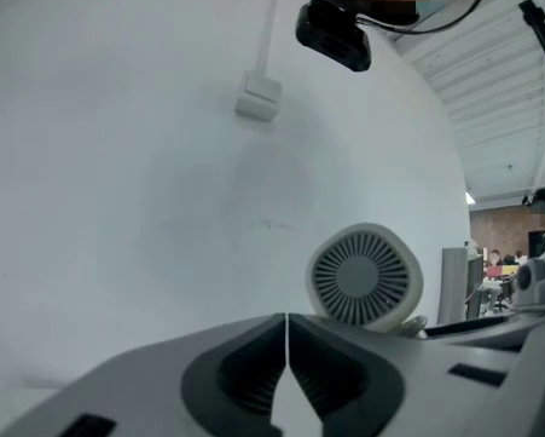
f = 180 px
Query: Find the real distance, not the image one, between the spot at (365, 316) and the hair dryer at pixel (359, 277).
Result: It comes to 2.4 cm.
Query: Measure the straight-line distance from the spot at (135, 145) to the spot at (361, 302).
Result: approx 37.4 cm
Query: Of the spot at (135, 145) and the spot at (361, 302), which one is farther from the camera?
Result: Probably the spot at (135, 145).
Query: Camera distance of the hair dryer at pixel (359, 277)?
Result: The hair dryer at pixel (359, 277) sits about 10.3 cm away.
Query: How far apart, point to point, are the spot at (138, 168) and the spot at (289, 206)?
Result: I'd say 27.9 cm.
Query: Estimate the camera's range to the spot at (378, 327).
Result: 8.2 cm, roughly.
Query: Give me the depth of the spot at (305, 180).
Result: I'd say 38.6 cm.
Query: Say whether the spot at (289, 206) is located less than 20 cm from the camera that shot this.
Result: Nope.
